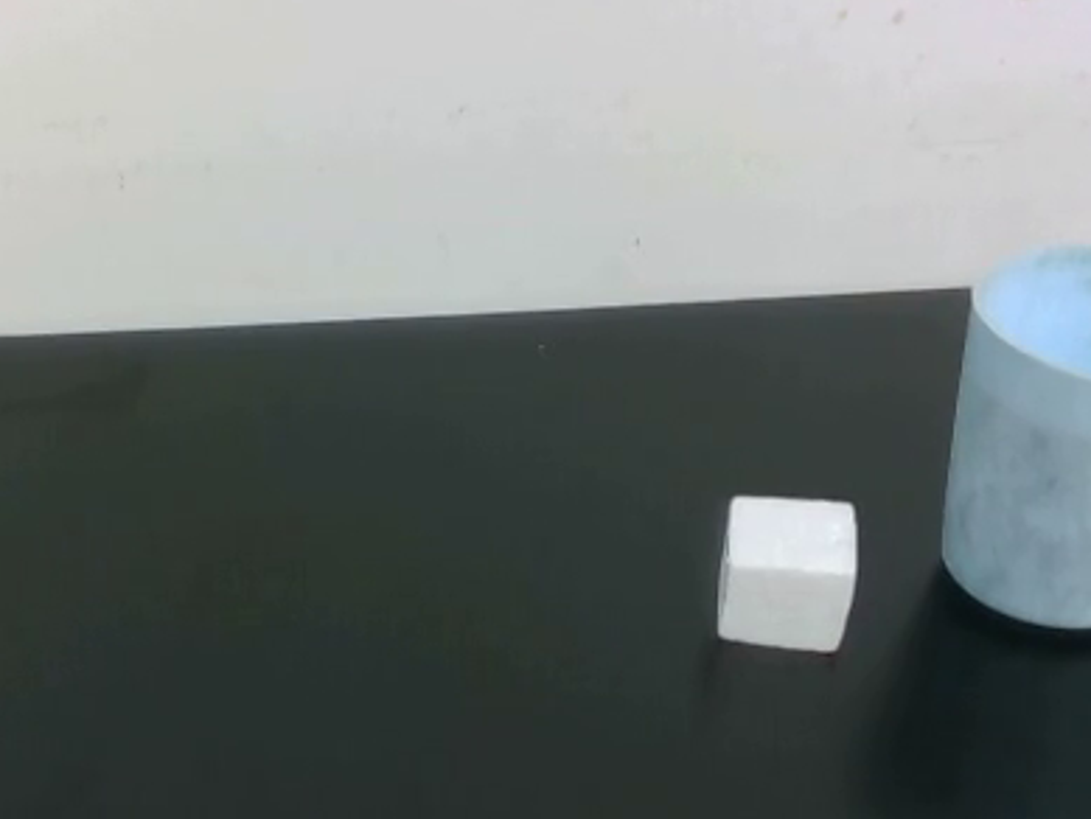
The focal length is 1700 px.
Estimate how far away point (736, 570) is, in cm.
47.8
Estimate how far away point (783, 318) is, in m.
0.641
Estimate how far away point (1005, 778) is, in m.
0.446
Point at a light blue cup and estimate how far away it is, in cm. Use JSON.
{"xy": [1086, 438], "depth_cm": 44.3}
